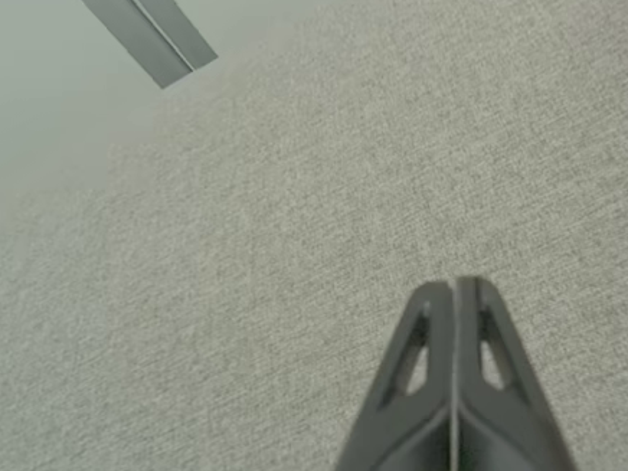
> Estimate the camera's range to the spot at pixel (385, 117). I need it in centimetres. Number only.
27.1
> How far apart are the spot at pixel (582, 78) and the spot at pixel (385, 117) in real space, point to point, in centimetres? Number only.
7.7
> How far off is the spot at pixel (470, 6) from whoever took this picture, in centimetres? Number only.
29.9
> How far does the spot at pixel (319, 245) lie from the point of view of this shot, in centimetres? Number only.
24.0
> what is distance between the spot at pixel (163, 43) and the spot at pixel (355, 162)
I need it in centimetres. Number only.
57.9
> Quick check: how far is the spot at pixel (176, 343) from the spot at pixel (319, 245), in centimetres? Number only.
5.8
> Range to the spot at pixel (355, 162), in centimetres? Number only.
26.1
